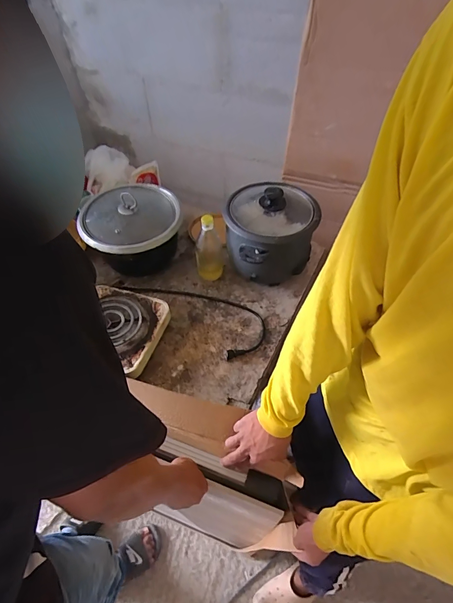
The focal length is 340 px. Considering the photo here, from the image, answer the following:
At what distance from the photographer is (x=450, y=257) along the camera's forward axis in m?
0.23

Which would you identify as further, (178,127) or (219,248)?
(178,127)

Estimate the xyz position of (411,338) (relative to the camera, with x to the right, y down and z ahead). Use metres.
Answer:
(0.162, 0.035, 0.298)

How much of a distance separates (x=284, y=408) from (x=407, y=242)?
1.063ft

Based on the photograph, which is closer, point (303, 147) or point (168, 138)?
point (303, 147)

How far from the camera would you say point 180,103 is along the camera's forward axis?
1220mm

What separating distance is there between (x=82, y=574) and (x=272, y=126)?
1321 millimetres

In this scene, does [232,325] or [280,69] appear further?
[280,69]

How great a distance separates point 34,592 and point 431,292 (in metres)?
0.55

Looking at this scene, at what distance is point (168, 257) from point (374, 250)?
72.6 cm

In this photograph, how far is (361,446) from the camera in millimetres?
517

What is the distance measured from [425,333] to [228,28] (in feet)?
3.65

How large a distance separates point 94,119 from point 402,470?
145.5cm

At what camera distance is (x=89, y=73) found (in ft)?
4.06

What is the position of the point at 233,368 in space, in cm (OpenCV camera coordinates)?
(1.6, 15.3, 73.8)

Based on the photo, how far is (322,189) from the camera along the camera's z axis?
1.03m

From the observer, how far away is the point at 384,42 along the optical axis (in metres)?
0.85

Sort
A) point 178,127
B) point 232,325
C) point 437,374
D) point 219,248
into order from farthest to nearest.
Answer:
point 178,127
point 219,248
point 232,325
point 437,374

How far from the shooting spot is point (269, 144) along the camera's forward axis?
4.220ft

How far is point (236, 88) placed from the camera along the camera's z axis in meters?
1.14

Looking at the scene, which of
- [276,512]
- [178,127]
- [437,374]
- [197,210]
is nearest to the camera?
[437,374]

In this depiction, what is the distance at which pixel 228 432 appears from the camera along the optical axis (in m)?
0.63

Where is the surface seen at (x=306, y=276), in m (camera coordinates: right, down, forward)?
(0.211, -0.058, 0.920)
